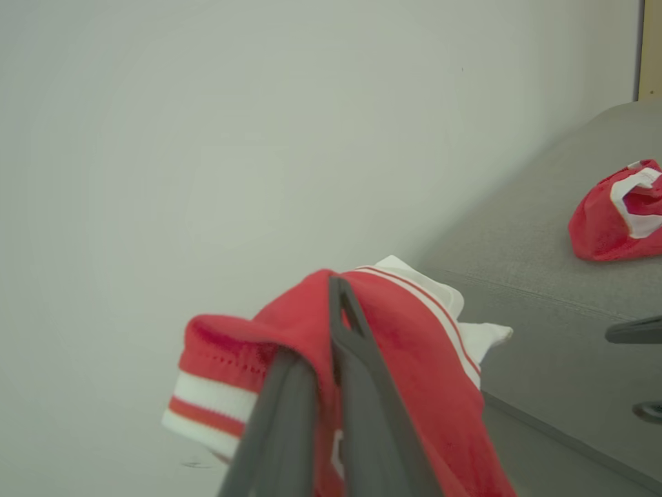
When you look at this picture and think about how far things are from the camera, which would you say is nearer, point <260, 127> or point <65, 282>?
Going with point <65, 282>.
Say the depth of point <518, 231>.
That's 52.8 centimeters.
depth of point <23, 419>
The depth is 38.7 centimeters.
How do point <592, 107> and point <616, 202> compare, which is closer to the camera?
It's point <616, 202>.
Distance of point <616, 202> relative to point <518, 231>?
My estimate is 16.4 centimeters.
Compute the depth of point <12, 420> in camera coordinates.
38.0 centimeters.
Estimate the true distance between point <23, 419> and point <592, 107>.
They're about 163.9 centimeters apart.
